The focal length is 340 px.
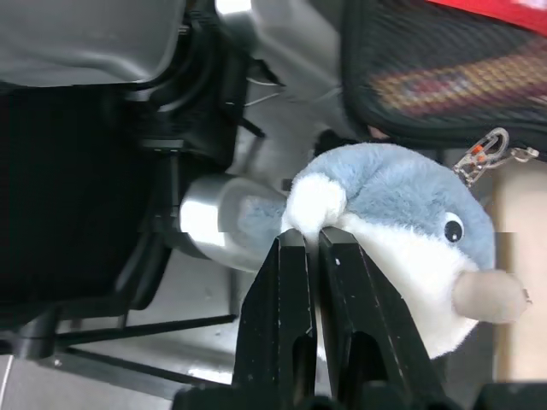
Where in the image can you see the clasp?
[486, 151]

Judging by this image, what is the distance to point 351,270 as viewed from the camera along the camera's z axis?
0.247 ft

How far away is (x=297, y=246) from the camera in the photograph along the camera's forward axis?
8.8 cm

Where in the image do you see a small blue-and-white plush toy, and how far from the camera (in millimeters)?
(402, 252), 99 millimeters

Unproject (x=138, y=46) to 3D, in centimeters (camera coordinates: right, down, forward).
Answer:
(-6.8, -8.3, 17.4)

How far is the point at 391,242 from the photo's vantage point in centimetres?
10.0

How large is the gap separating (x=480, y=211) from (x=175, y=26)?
0.18 meters

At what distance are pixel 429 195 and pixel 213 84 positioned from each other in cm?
22.0

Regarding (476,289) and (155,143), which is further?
(155,143)

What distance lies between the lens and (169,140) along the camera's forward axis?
0.28m

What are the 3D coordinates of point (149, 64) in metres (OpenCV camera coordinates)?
(-0.065, -0.077, 0.182)

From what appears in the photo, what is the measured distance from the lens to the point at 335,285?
0.07 m

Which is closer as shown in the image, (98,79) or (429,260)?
(429,260)

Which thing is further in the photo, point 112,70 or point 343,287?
point 112,70

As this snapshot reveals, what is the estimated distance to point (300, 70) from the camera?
0.35 m

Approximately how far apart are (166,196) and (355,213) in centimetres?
24.3

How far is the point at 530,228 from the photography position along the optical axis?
17.9 cm

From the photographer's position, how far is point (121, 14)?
16.1cm

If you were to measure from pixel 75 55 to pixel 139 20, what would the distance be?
0.119ft
